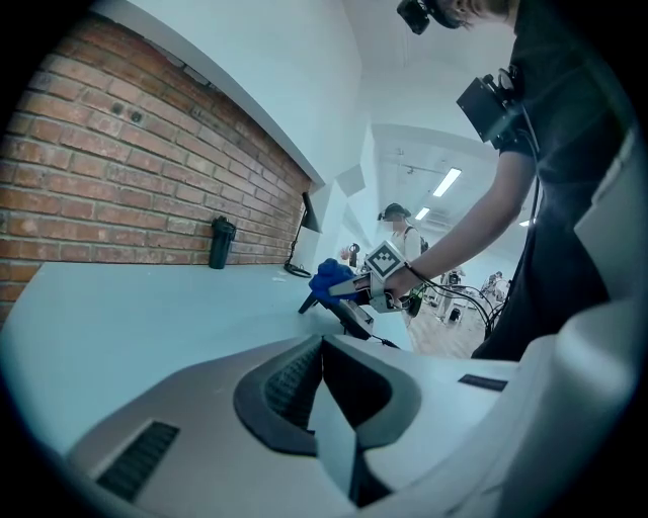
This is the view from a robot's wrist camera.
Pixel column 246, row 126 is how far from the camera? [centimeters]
51.3 cm.
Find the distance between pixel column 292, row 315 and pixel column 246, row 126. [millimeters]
798 mm.
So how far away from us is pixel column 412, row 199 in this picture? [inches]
171.4 in.
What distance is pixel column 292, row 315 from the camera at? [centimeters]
41.3 cm.
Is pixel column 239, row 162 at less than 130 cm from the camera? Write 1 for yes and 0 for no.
1
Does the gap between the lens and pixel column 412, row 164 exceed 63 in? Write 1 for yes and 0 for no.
1
